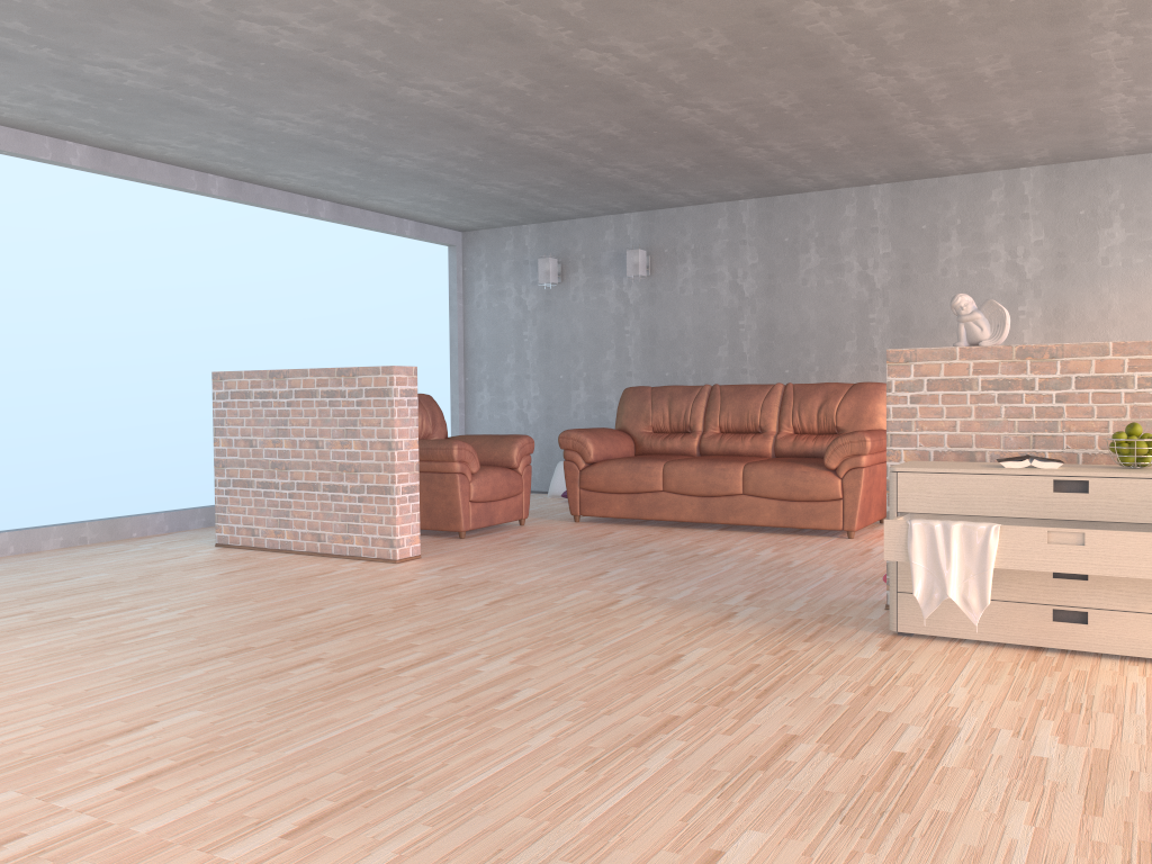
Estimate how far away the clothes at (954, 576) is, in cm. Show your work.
Endpoints: (974, 522), (974, 626)
True size ≈ 34.6 cm
Size in the image = 626 - 522 = 104 px
Focal length ≈ 1000 px
Distance = focal length × true size / size in the image = 1000 × 34.6 / 104 = 332.7 cm
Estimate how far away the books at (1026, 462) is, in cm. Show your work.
Endpoints: (997, 460), (1062, 461)
True size ≈ 22.6 cm
Size in the image = √((1062 - 997)² + (461 - 460)²) = 65 px
Distance = focal length × true size / size in the image = 1000 × 22.6 / 65 = 347.7 cm
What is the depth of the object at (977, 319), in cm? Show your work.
Endpoints: (956, 319), (1010, 319)
True size ≈ 21.3 cm
Size in the image = 1010 - 956 = 54 px
Distance = focal length × true size / size in the image = 1000 × 21.3 / 54 = 394.4 cm
